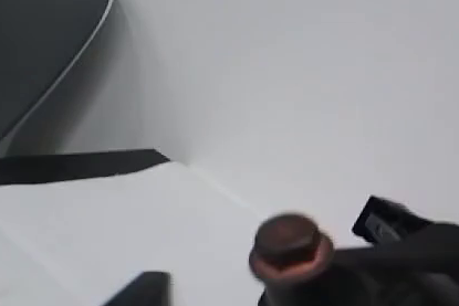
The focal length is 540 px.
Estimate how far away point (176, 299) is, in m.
0.568
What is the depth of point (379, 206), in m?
0.240
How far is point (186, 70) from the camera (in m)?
0.911
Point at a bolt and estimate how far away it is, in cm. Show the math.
Pixel: (289, 239)
Edges: (253, 250), (318, 232)
Apparent size = √((318 - 253)² + (250 - 232)²) = 67 px
Real size ≈ 1.7 cm
Distance = focal length × real size / apparent size = 540 × 1.7 / 67 = 13.7 cm
